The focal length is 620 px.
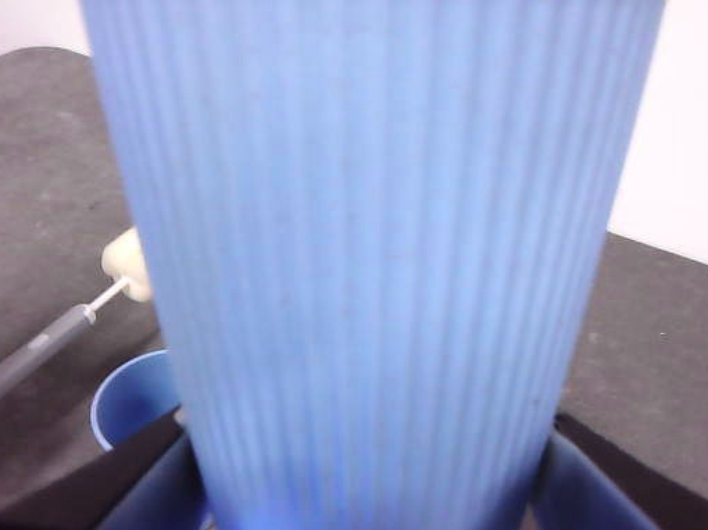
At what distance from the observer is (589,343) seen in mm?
585

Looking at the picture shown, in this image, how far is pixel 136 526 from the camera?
0.079 m

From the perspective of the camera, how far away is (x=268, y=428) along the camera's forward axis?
0.242 ft

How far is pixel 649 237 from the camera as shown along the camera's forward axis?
0.730 meters

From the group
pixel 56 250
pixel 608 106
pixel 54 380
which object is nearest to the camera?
pixel 608 106

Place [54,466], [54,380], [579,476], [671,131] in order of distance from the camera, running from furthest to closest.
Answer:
[671,131] > [54,380] > [54,466] > [579,476]

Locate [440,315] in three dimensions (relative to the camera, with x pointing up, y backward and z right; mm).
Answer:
(-5, -64, 9)

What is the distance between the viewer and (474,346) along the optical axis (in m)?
0.067

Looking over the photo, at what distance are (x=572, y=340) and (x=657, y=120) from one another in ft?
2.168

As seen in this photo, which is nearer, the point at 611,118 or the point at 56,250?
the point at 611,118

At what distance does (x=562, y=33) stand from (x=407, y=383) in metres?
0.037

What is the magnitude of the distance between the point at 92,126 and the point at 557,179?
803 mm

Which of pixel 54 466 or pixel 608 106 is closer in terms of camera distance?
pixel 608 106

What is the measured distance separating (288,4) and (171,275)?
3.4 centimetres

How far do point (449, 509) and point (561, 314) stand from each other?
0.098 feet

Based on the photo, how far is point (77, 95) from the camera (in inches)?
32.45

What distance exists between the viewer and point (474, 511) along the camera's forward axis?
0.084 m

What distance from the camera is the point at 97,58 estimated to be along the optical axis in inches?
2.55

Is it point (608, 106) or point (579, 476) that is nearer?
point (608, 106)

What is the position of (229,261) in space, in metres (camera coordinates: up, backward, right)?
(0.000, -0.063, -0.012)

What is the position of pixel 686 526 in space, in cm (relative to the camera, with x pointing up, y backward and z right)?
(-2.9, -6.9, 3.7)

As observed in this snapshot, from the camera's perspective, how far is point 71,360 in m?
0.503
